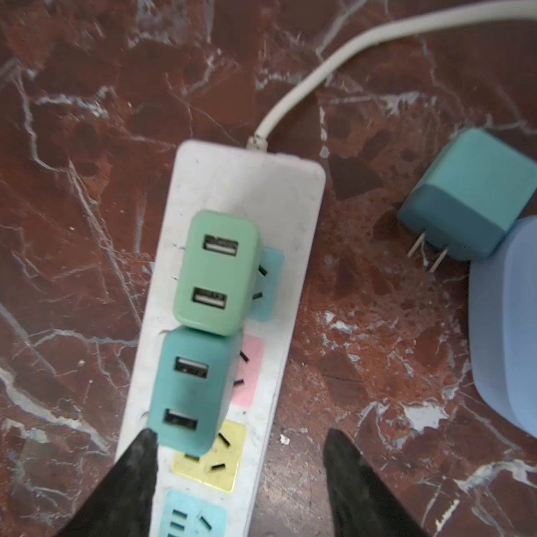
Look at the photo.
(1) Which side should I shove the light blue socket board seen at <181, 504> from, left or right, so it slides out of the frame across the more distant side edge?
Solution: Left.
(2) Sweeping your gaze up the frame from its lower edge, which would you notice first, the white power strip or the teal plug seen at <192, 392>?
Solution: The teal plug.
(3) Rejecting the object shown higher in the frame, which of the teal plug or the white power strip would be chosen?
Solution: The teal plug.
